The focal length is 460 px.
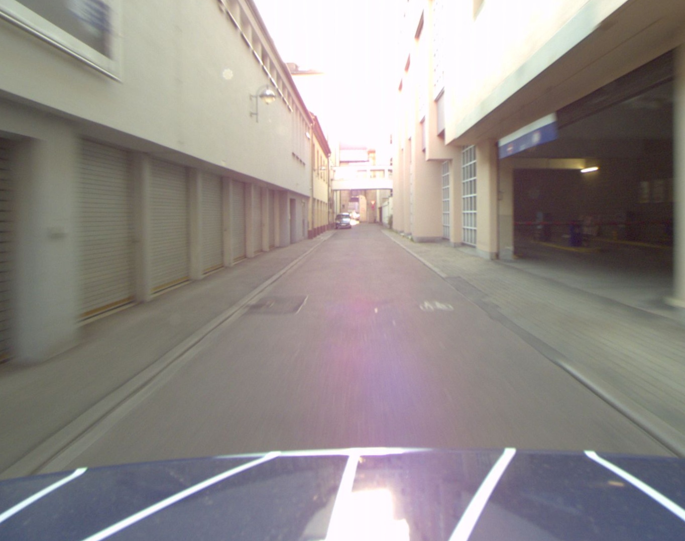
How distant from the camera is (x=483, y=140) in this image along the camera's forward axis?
12.6 m

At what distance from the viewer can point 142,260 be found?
26.1 feet

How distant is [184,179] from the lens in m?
10.3

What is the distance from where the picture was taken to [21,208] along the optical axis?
15.3 ft

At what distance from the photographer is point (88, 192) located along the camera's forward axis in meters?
6.73

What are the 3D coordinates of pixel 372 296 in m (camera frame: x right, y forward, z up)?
(0.63, 9.53, -0.49)

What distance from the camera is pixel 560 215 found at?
24.8 m

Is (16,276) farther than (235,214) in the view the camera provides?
No

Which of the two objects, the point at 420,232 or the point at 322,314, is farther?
the point at 420,232

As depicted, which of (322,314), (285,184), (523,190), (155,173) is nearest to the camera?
(322,314)

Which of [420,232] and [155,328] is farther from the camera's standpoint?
[420,232]

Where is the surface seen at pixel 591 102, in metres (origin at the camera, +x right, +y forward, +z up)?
(4.34, 7.56, 2.93)

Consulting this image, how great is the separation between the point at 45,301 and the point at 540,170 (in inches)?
897

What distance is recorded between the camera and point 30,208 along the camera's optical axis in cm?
469

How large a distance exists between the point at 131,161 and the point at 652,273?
11.7 metres

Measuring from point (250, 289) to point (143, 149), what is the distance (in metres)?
4.58

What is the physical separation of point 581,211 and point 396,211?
47.2ft

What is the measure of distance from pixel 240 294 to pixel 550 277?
700 cm

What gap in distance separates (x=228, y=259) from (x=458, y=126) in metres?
7.61

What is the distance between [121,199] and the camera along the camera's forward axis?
25.3 feet

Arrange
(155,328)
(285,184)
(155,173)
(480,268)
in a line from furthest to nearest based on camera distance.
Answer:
(285,184) > (480,268) > (155,173) > (155,328)

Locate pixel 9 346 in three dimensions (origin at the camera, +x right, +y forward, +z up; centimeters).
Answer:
(-336, 484, -74)

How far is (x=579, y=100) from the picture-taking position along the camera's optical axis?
25.7 ft
